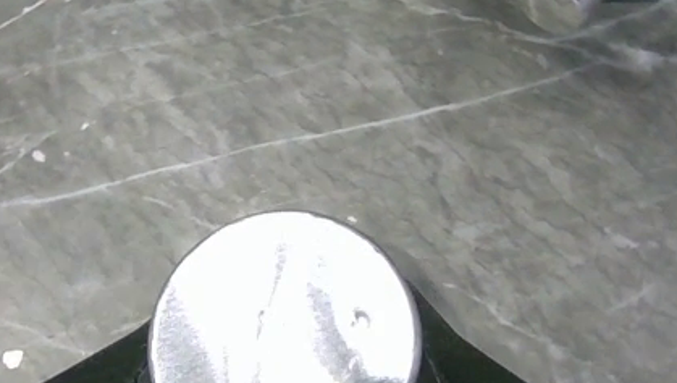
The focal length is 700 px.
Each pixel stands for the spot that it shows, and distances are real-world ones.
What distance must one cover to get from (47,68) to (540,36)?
275 mm

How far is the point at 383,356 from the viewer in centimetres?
8.6

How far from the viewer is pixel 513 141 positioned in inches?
14.56

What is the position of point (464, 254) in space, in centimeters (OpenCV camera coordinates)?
(6.3, 3.2, 35.2)

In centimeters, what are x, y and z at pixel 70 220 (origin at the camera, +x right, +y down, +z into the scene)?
(-14.0, 1.5, 36.4)

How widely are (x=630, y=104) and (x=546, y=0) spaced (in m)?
0.097

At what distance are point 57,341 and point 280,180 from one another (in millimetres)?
137

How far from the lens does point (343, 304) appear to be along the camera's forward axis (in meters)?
0.087

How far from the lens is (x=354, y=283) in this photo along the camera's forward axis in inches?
3.45

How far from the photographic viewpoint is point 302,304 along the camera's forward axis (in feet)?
0.284

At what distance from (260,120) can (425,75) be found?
0.304 feet

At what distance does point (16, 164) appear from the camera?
375 millimetres

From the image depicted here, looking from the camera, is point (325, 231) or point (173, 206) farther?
point (173, 206)

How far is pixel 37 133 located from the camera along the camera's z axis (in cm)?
38.0

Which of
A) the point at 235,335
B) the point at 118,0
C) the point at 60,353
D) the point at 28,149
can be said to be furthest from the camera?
the point at 118,0

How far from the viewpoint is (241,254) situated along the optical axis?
8.8cm

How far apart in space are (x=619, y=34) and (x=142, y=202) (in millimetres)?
274

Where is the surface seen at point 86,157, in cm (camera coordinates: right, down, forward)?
(-13.5, -1.8, 37.5)

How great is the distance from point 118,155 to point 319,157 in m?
0.107

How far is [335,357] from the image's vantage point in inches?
3.35

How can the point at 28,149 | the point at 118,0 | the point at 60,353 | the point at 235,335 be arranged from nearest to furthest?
the point at 235,335 < the point at 60,353 < the point at 28,149 < the point at 118,0

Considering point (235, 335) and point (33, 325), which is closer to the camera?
point (235, 335)

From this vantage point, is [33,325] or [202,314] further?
[33,325]
